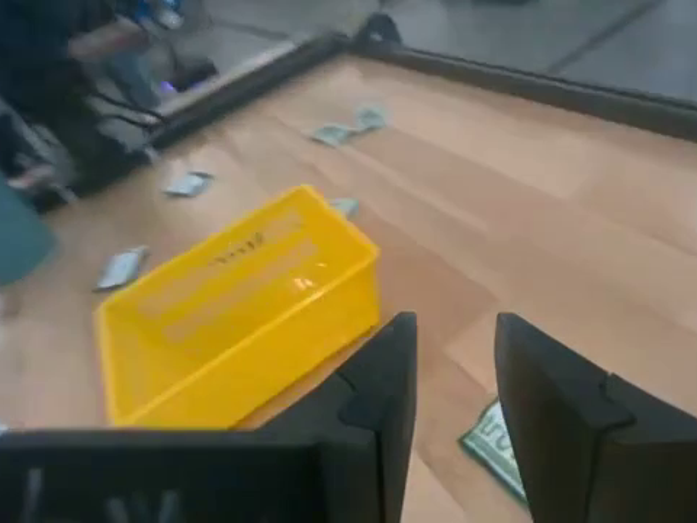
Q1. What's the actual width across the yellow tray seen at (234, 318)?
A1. around 0.152 m

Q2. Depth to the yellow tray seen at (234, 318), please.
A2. around 0.327 m

